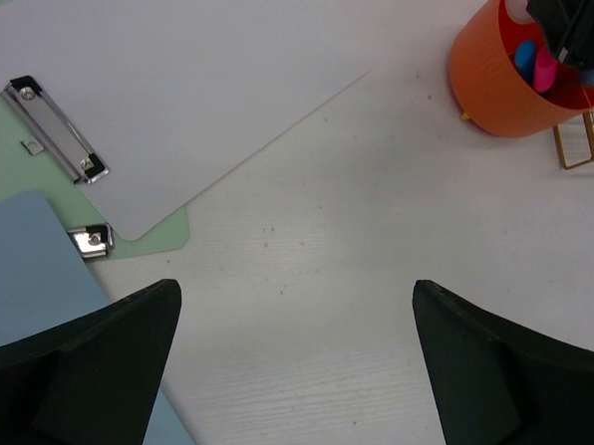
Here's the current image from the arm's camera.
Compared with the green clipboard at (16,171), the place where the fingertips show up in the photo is lower.
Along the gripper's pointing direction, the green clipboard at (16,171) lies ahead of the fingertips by 15.6 cm.
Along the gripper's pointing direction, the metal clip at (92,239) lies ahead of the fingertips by 11.8 cm.
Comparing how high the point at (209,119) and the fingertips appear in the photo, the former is higher.
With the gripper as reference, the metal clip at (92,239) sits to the left.
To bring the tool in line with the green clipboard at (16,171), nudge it left.
